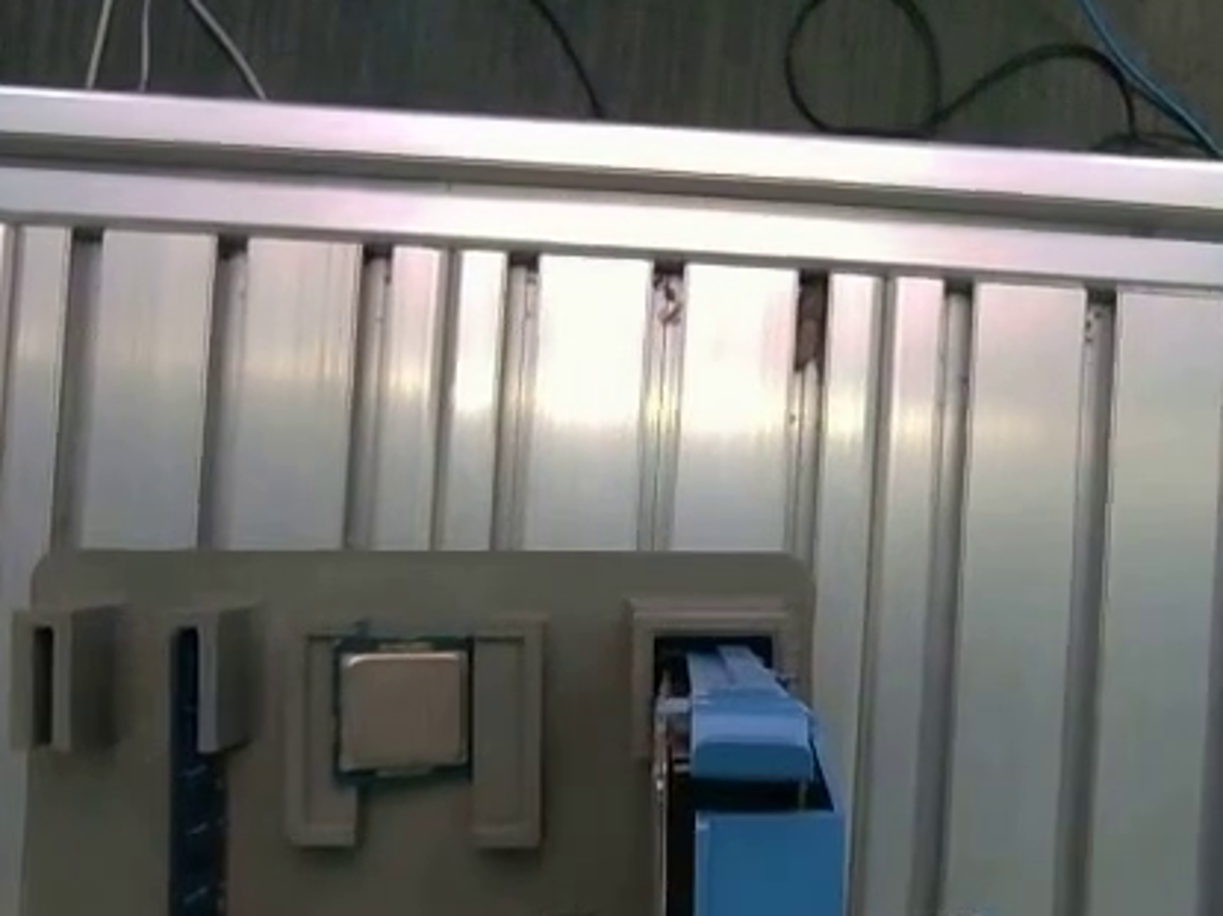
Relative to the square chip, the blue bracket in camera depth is closer.
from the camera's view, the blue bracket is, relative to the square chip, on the right.
